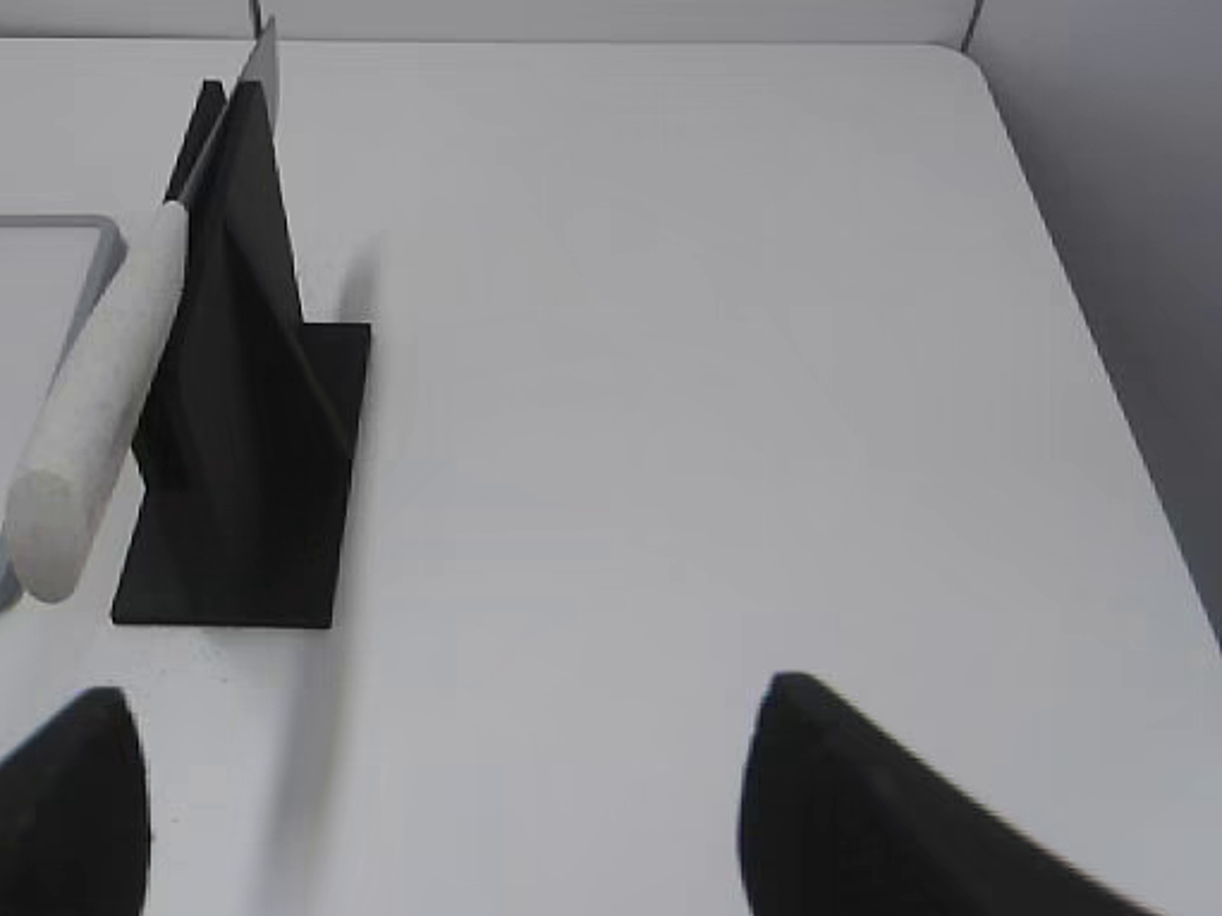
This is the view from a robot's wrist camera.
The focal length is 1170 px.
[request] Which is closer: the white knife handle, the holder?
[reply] The white knife handle.
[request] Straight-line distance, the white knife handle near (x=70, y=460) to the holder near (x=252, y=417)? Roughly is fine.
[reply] 6 inches.
